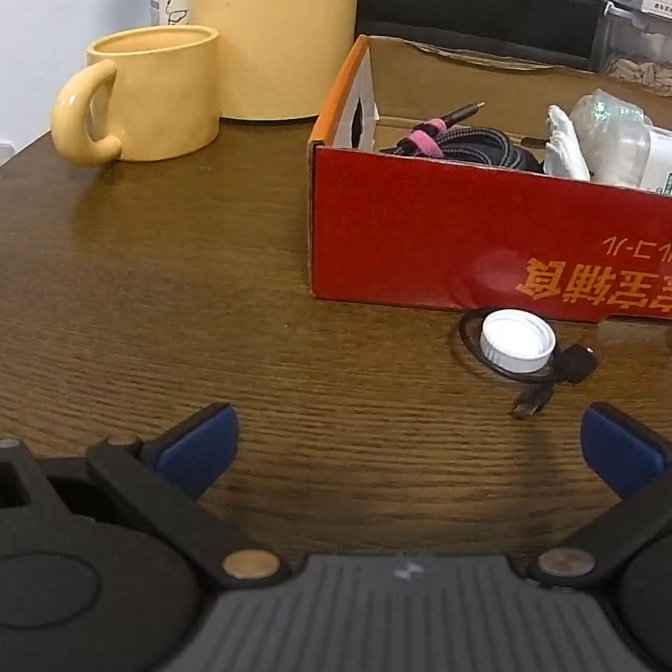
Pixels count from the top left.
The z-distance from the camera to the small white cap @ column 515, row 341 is 21.3 centimetres.
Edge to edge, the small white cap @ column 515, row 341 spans 3.0 centimetres.
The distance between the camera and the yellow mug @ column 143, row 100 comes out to 29.9 centimetres.
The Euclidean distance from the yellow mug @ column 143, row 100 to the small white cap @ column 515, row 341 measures 26.6 centimetres.
